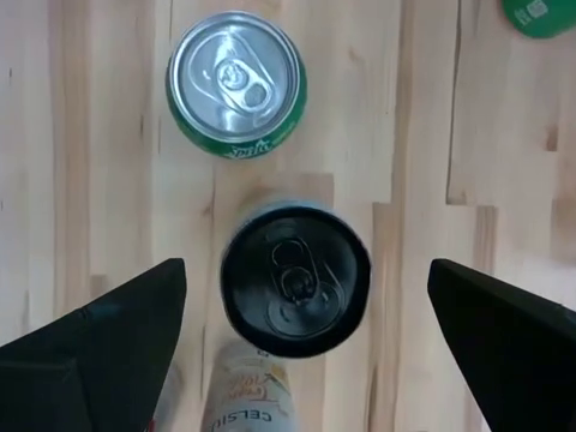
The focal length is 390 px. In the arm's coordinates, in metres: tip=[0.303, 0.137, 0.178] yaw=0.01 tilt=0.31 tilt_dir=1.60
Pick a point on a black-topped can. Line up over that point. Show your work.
Black-topped can: at (295, 279)
Spot straight below the gripper: (310, 260)
Error right in the picture ≈ -0.005 m
Error up in the picture ≈ -0.007 m
Picture right, in the arm's axes = (cos(yaw), sin(yaw)) = (cos(0.01), sin(0.01)) = (1.000, 0.010)
Picture up, in the arm's axes = (-sin(yaw), cos(yaw)) = (-0.010, 1.000)
Move = error right * picture right + error up * picture up = -0.005 * (1.000, 0.010) + (-0.007) * (-0.010, 1.000) = (-0.005, -0.007) m
New position = tip + move = (0.303, 0.137) + (-0.005, -0.007) = (0.298, 0.130) m
Length of the move = sqrt((-0.005)^2 + (-0.007)^2) = 0.009 m
Lined up before the move (within 0.02 m)? 0.009 < 0.02, so yes
